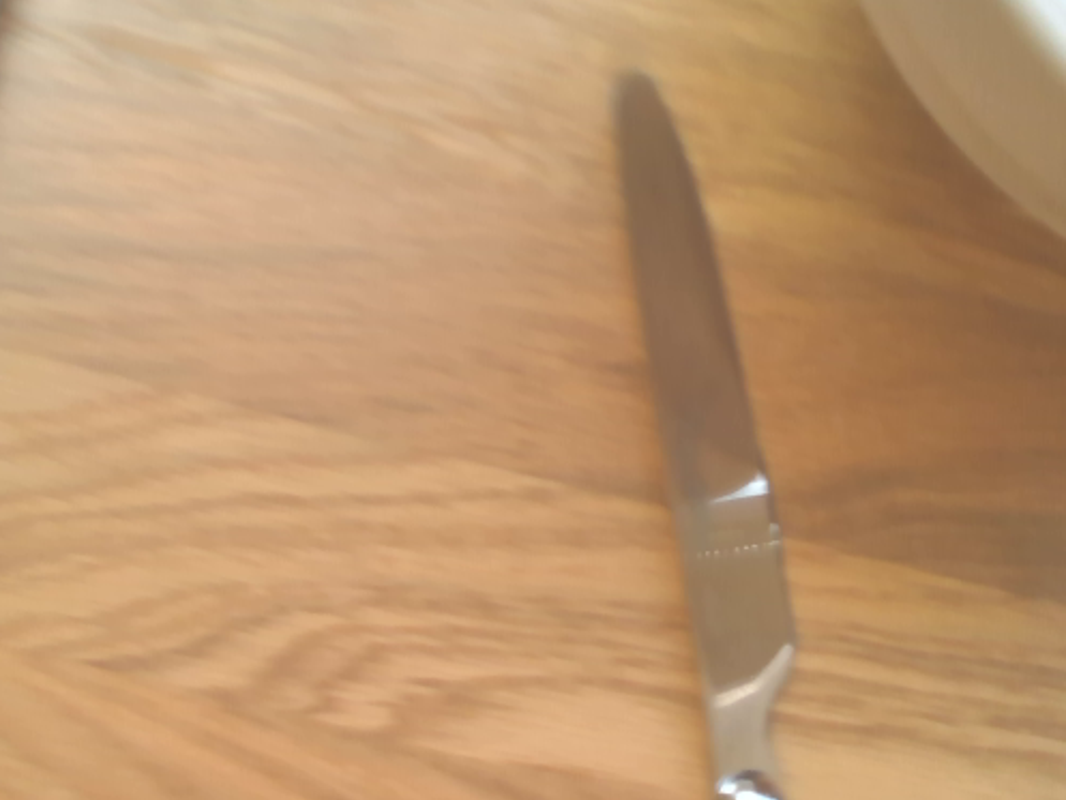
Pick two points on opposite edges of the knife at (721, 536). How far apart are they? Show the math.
Physical size: about 1.7 cm
Edge pixels: (678, 543), (778, 529)
Apparent size = sqrt((778 - 678)^2 + (543 - 529)^2) = 101 px
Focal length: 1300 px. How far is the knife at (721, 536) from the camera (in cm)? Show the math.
Depth = focal length * physical size / apparent size = 1300 * 1.7 / 101 = 21.9 cm
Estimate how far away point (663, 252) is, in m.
0.228
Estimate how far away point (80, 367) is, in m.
0.226
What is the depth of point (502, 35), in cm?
22.8
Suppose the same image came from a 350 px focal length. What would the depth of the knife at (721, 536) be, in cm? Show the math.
Depth = focal length * physical size / apparent size = 350 * 1.7 / 101 = 5.9 cm
